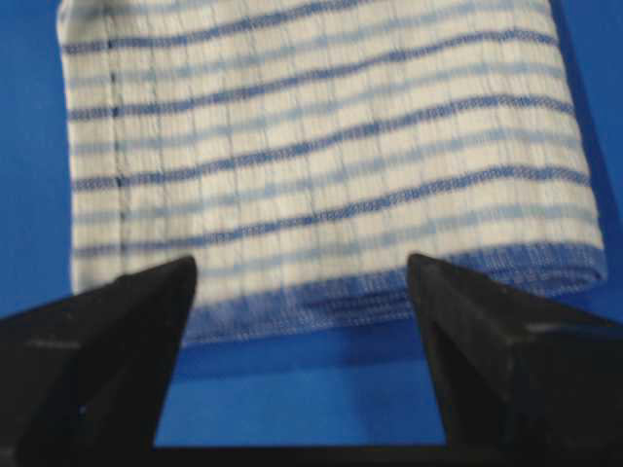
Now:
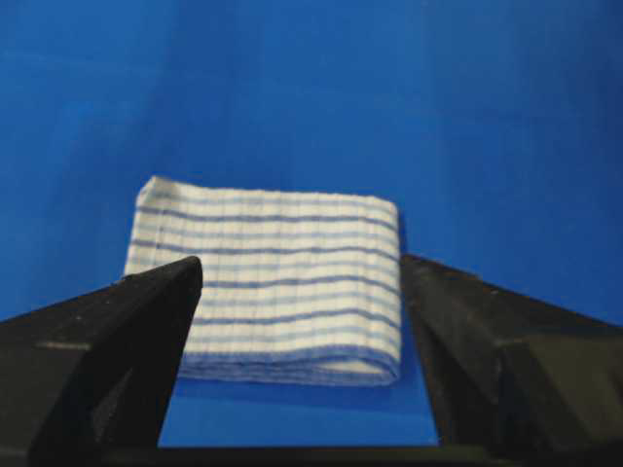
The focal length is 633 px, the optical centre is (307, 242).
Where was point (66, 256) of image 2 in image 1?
out of view
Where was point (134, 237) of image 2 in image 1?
[71, 106]
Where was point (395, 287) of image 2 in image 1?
[567, 100]
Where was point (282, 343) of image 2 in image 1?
[376, 255]
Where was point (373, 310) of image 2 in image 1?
[538, 160]
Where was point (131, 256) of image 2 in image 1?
[74, 143]
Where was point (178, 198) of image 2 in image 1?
[128, 11]
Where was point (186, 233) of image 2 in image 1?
[158, 74]
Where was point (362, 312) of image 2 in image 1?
[520, 170]
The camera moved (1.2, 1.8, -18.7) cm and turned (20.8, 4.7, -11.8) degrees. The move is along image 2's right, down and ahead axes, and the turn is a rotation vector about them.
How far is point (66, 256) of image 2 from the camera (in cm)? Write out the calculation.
Match in image 1: out of view, so can't triangulate
Estimated depth ~ 42.0 cm
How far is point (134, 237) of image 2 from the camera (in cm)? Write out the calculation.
Match in image 1: (71, 106)
Lens distortion: small
With the camera's turn undone = (71, 106) rotated by (-20.8, -4.7, 11.8) degrees = (26, 285)
Shift in x = 26 - 134 = -108 px
Pixels from centre = 26 - 307 = -281 px
Depth = (focal length * move right - pixels from centre * move ahead) / shift = (633 * 1.2 - (-281) * (-18.7)) / (-108) = (759.6 - 5254.7) / (-108) = -4495.1 / (-108) = 41.6 cm
